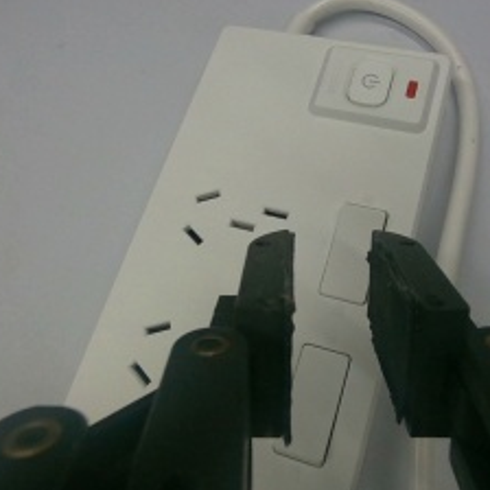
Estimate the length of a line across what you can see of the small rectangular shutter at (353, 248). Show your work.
Real size: about 2.8 cm
Edge pixels: (341, 298), (365, 207)
Apparent size = sqrt((365 - 341)^2 + (298 - 207)^2) = 94 px
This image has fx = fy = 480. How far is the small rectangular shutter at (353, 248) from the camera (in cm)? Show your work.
Distance from the camera = focal length * real size / apparent size = 480 * 2.8 / 94 = 14.3 cm
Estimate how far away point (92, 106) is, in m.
0.205
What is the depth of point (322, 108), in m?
0.157
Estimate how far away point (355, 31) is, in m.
0.197
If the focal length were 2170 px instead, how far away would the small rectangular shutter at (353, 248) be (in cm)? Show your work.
Distance from the camera = focal length * real size / apparent size = 2170 * 2.8 / 94 = 64.6 cm
